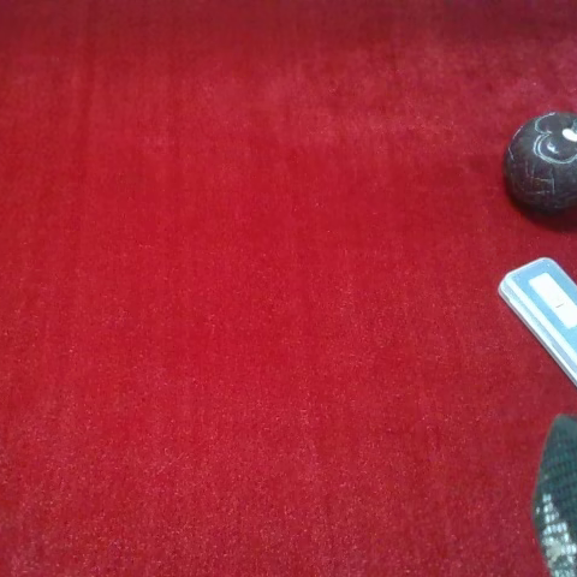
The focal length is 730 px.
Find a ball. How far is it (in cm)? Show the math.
Location: (552, 164)
Endpoints: (551, 112), (551, 213)
Apparent size = 213 - 112 = 101 px
True size ≈ 6.3 cm
Depth = focal length · true size / apparent size = 730 · 6.3 / 101 = 45.5 cm
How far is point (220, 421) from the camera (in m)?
0.397
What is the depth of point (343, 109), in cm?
56.0
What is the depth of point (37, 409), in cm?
40.2
